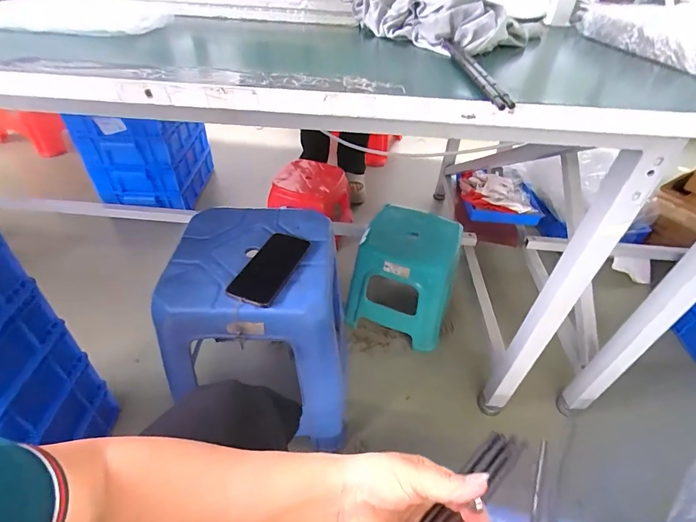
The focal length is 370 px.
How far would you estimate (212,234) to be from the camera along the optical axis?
70.2 centimetres

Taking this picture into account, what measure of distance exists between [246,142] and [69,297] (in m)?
0.978

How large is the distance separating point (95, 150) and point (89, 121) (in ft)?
0.370

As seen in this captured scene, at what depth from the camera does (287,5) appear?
0.574m

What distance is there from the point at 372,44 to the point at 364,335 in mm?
733

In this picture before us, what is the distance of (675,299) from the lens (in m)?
0.639

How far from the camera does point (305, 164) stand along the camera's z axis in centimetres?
129.6

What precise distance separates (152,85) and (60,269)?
4.483 ft

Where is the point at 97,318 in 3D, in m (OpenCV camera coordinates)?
(-0.930, 0.214, 1.382)

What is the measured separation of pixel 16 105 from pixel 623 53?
30.15 inches

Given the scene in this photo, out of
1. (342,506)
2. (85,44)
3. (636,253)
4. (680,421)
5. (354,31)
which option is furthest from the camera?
(636,253)

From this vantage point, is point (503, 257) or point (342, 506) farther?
point (503, 257)

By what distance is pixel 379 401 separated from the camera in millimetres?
897

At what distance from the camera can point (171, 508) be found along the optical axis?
285 millimetres

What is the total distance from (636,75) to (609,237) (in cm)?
21.4

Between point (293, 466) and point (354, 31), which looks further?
point (354, 31)

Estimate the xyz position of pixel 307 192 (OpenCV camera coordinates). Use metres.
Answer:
(-0.130, -0.221, 1.205)

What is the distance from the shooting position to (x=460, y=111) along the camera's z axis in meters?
0.321

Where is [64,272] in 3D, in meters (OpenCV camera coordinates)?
(-1.041, 0.044, 1.367)

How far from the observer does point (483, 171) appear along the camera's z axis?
1274 millimetres

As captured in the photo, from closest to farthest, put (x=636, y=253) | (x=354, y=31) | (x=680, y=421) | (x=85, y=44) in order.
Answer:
(x=85, y=44) < (x=354, y=31) < (x=680, y=421) < (x=636, y=253)

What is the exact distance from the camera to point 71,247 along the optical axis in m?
1.368

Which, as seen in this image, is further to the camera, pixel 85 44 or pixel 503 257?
pixel 503 257
